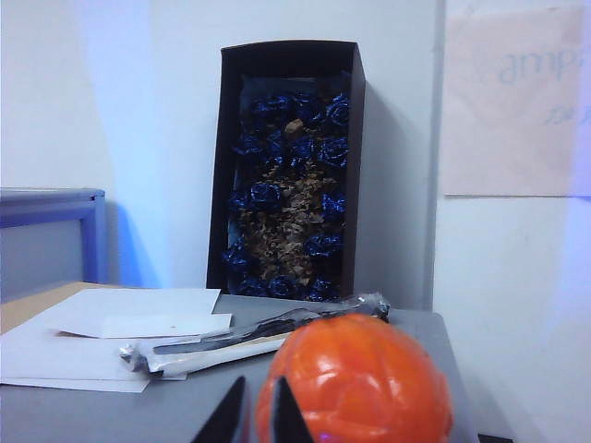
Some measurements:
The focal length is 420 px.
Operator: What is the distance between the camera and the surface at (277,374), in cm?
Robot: about 16.0 cm
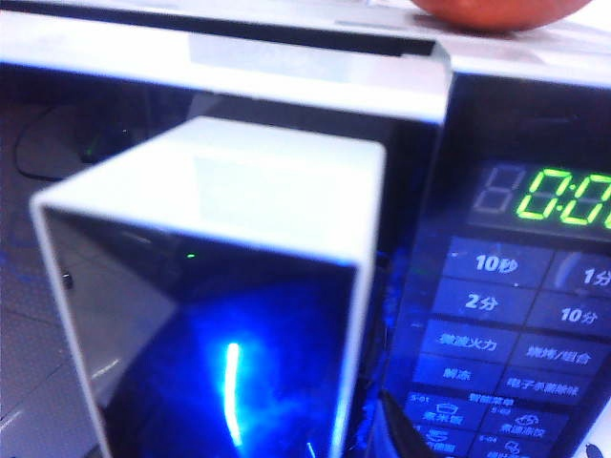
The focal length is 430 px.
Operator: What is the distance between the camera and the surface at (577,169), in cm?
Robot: about 10.9 cm
